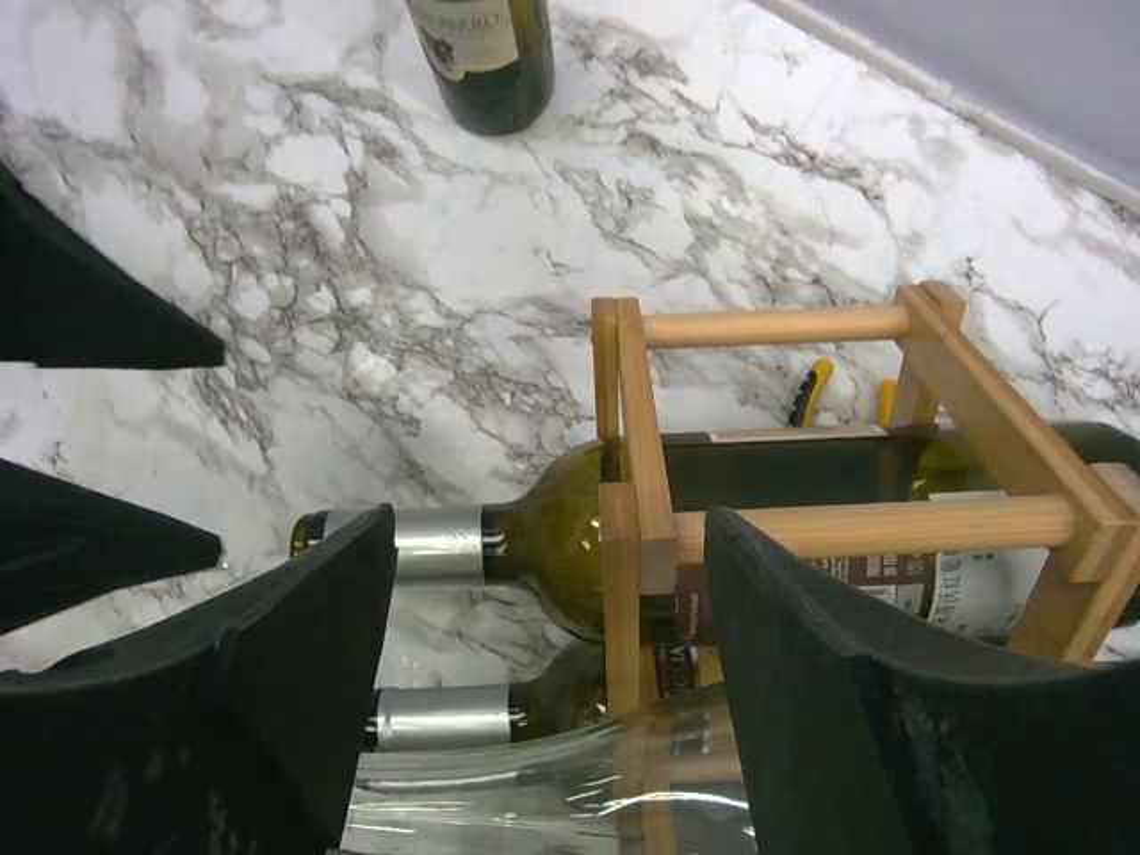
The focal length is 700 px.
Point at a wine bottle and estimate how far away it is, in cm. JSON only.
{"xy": [488, 52], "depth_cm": 36.3}
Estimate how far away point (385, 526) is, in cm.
14.1
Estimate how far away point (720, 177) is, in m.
0.432
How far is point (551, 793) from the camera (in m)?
0.174
